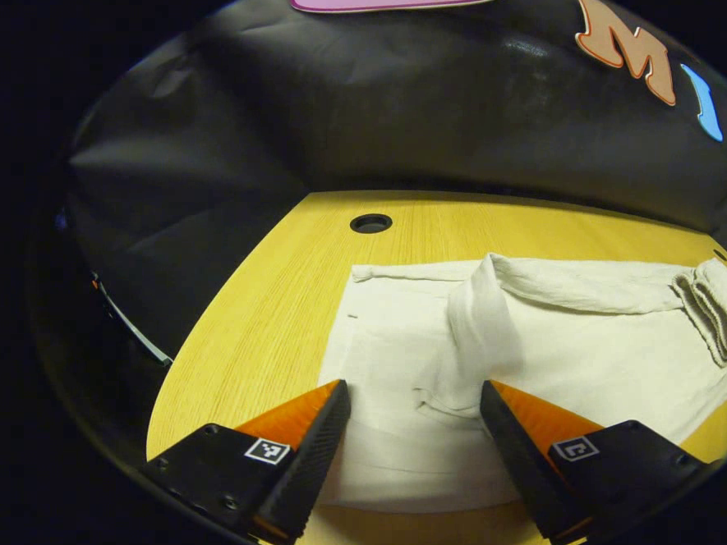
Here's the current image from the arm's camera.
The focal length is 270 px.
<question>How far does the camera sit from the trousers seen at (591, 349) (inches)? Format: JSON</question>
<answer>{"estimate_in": 4.9}</answer>
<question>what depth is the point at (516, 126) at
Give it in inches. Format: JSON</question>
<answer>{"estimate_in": 9.8}</answer>
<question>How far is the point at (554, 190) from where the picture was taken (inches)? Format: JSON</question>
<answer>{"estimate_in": 12.4}</answer>
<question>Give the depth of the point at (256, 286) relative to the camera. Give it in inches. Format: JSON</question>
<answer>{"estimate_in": 9.5}</answer>
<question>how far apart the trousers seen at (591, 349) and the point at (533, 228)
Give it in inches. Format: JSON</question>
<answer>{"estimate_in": 8.4}</answer>
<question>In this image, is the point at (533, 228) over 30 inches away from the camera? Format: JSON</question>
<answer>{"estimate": false}</answer>
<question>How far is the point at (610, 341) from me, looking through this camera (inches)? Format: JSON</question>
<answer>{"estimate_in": 4.8}</answer>
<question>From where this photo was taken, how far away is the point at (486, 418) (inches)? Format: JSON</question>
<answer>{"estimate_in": 4.2}</answer>
